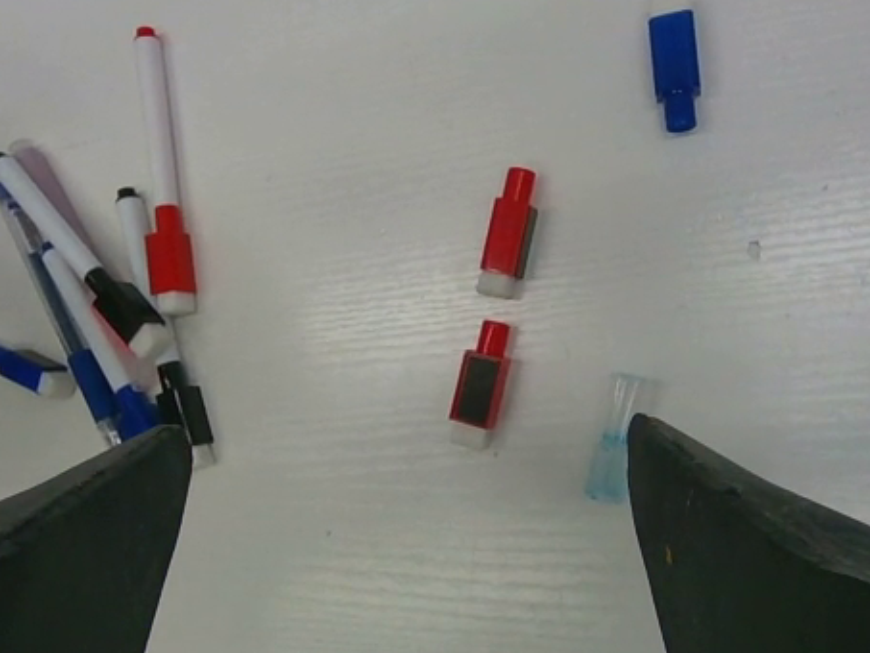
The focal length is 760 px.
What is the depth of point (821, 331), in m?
0.21
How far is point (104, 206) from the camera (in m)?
0.30
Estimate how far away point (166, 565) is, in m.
0.14
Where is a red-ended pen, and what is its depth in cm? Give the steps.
Location: (169, 254)
Endpoints: (144, 27), (176, 315)
Size in the image = √((176 − 144)² + (315 − 27)²) = 290 px
Physical size ≈ 11.2 cm
Distance from the camera = focal length × physical size ÷ size in the image = 760 × 11.2 ÷ 290 = 29.4 cm
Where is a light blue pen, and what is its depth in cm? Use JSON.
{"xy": [79, 360], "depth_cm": 29.4}
